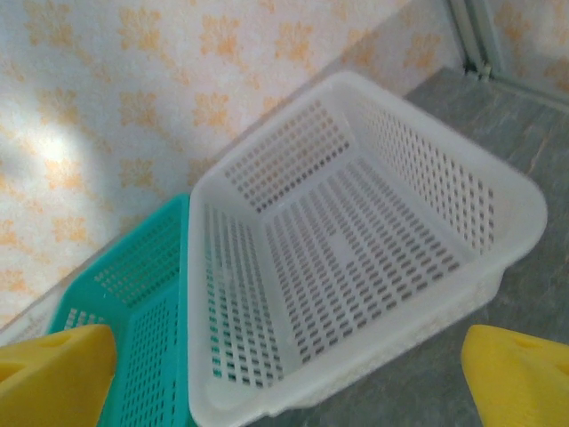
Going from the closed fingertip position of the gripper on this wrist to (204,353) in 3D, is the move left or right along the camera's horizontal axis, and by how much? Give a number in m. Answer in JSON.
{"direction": "left", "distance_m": 0.066}

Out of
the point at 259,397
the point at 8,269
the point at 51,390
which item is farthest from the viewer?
the point at 8,269

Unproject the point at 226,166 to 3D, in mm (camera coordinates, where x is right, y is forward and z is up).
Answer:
(-85, 481, 61)

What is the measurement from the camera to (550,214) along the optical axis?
0.286 meters

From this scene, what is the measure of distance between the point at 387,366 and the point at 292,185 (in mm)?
281

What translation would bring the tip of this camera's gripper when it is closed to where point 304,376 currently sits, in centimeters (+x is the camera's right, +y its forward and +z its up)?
(0.9, 11.2, -6.3)

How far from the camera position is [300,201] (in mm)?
490

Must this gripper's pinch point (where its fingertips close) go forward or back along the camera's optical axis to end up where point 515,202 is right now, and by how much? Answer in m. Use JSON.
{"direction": "forward", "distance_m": 0.103}

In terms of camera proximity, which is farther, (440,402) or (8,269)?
(8,269)

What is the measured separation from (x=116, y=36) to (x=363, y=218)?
1.180 feet

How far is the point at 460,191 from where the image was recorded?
26.6 centimetres

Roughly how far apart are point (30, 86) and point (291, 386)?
1.490 feet

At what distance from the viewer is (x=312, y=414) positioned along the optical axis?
0.976 feet

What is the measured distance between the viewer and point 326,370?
0.652 ft

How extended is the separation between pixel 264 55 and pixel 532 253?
374mm

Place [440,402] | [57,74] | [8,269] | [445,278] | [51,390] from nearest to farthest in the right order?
[51,390], [445,278], [440,402], [57,74], [8,269]

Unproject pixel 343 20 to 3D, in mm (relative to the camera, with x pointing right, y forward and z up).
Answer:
(73, 452, 248)

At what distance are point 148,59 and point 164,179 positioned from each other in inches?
6.57

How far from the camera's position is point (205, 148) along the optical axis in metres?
0.504

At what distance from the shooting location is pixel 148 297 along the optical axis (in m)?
0.556

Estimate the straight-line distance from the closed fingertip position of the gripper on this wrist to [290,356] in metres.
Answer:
0.266

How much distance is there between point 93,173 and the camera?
489 mm

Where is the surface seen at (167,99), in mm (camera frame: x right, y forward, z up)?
(-159, 457, 147)

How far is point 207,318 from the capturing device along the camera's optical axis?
0.303 m

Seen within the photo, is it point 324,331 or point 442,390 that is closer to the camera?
point 442,390

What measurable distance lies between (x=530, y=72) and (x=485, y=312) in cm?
34.2

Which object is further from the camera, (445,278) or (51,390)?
(445,278)
